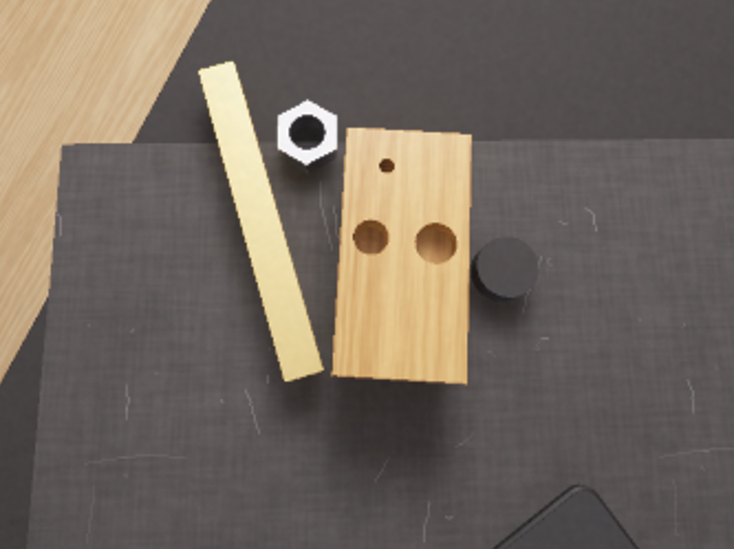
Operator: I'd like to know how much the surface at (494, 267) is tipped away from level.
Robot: 0°
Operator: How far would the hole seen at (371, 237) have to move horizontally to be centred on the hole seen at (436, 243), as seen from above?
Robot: 31 millimetres
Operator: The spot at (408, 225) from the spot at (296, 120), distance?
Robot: 98 millimetres
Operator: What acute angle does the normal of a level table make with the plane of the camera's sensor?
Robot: 81°
